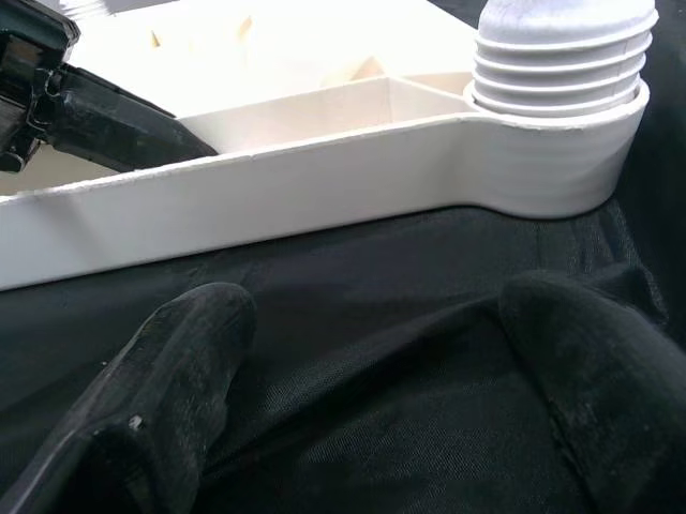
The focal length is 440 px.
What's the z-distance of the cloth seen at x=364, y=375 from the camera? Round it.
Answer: ~9 cm
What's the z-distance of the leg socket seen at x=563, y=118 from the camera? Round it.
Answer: ~12 cm
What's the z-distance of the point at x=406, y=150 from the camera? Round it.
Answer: ~13 cm
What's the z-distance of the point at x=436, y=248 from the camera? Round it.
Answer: ~13 cm
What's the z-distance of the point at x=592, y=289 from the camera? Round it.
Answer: ~8 cm
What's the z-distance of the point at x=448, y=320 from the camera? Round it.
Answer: ~10 cm
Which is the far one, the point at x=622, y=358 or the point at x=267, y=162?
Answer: the point at x=267, y=162
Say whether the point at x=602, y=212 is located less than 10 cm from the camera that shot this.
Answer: no
